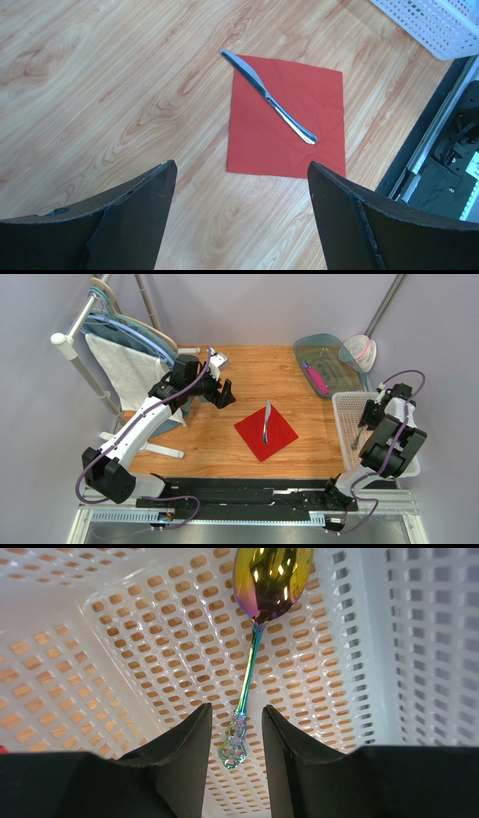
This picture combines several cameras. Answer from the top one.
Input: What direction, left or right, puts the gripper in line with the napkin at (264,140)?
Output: Right.
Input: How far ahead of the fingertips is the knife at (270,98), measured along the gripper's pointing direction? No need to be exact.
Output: 0.23 meters.
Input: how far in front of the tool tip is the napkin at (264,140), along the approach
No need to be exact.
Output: 0.17 meters.
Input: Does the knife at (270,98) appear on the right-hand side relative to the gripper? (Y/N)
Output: Y.
